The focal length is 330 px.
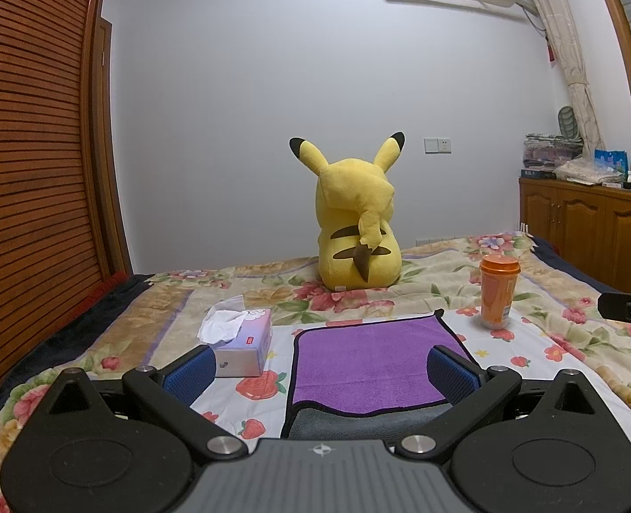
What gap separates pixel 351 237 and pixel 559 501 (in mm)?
866

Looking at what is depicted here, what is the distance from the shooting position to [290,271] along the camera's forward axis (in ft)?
3.665

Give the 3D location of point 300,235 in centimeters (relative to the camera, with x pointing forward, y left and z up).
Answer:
(195.6, 9.2, 12.6)

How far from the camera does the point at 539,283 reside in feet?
2.619

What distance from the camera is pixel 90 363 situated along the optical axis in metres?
0.525

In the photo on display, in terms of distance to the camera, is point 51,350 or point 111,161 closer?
point 51,350

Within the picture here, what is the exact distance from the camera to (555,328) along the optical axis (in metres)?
0.553

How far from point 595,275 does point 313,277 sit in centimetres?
144.4

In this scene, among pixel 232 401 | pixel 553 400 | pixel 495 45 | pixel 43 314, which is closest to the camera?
pixel 553 400

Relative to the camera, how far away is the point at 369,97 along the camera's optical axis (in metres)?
1.761

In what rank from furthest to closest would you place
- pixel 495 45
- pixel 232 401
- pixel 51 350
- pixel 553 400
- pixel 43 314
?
pixel 495 45
pixel 43 314
pixel 51 350
pixel 232 401
pixel 553 400

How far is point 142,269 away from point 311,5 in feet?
6.599

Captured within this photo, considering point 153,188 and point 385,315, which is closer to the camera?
point 385,315

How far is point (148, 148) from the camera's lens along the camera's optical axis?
1.791m

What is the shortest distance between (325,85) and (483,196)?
1207 millimetres

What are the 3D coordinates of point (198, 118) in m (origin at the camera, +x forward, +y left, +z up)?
(1.761, 0.702, 0.829)

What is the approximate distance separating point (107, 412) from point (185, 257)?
2065mm

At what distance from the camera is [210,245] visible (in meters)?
1.961

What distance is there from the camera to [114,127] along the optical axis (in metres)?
1.741

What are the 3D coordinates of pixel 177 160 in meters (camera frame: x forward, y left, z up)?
(1.821, 0.839, 0.589)

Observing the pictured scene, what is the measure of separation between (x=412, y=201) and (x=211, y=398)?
68.37 inches

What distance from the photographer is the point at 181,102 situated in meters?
1.728

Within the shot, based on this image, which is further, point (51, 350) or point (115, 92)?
point (115, 92)
